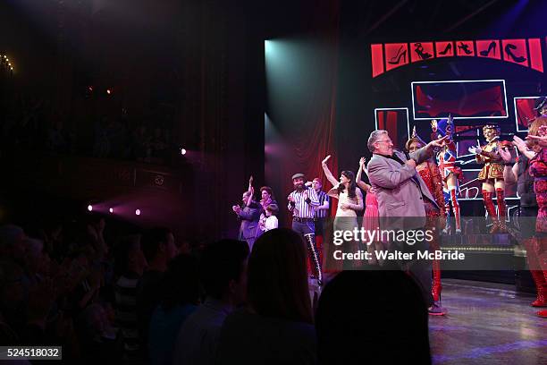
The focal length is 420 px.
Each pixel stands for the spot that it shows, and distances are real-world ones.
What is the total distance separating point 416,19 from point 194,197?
849 cm

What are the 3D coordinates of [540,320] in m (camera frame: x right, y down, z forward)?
(2.55, 1.32, 4.00)

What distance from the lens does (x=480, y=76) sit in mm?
12414

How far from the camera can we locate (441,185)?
5531 mm

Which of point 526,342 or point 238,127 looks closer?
point 526,342

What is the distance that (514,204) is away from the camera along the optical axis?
11.2 meters

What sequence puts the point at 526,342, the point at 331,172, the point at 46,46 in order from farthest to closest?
the point at 46,46 > the point at 331,172 > the point at 526,342

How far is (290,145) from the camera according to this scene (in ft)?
36.6

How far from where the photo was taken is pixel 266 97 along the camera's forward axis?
11258 millimetres

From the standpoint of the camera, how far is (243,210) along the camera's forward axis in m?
8.20

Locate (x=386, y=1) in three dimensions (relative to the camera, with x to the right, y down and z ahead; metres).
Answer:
(3.26, -5.21, 12.05)

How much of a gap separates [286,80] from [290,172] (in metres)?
2.48

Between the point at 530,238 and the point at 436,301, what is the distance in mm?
1292

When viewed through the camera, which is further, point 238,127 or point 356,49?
point 356,49

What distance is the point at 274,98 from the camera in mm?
11320

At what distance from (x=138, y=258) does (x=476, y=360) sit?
239cm

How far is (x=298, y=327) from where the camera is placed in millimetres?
1158

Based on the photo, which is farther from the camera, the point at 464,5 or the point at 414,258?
the point at 464,5

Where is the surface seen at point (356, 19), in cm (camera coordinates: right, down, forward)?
(230, -453, 1162)

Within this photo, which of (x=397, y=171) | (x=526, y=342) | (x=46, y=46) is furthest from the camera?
(x=46, y=46)

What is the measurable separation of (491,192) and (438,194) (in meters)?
3.16

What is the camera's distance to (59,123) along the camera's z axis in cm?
977

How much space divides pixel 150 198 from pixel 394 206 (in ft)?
26.8
